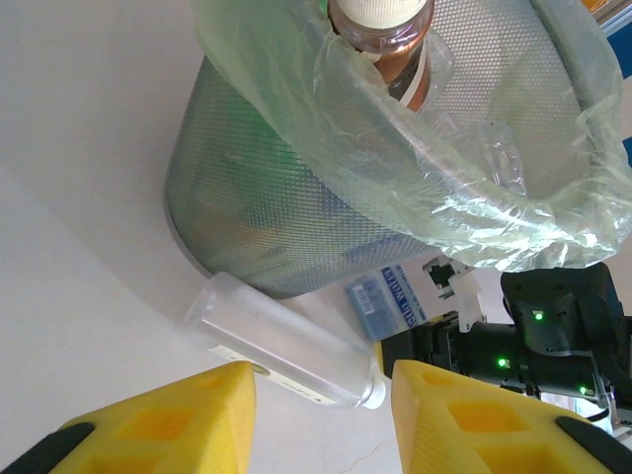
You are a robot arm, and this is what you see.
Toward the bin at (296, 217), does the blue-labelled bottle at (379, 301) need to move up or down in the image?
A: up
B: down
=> A: up
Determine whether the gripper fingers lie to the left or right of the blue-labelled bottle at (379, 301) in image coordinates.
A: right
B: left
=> B: left
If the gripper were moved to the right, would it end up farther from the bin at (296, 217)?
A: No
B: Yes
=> B: Yes
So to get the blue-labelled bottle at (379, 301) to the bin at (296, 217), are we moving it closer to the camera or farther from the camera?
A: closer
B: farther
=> A: closer
